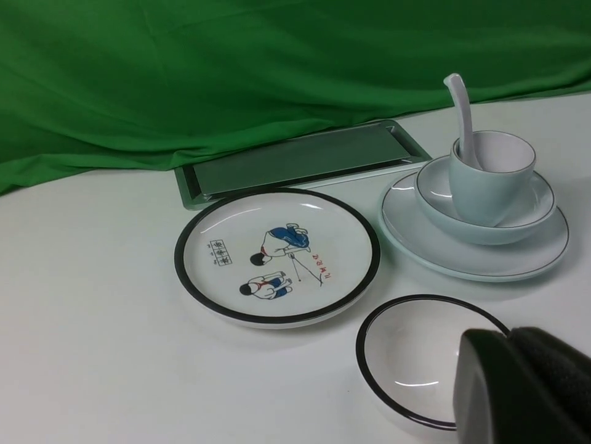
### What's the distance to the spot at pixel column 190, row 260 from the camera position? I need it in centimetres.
Around 51.2 centimetres

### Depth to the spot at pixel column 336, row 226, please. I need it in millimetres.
Around 552 millimetres

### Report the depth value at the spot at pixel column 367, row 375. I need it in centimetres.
Around 36.1 centimetres

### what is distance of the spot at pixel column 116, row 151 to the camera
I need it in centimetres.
Around 66.3 centimetres

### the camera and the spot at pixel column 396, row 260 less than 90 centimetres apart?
Yes

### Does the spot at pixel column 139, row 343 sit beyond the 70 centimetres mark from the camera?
No

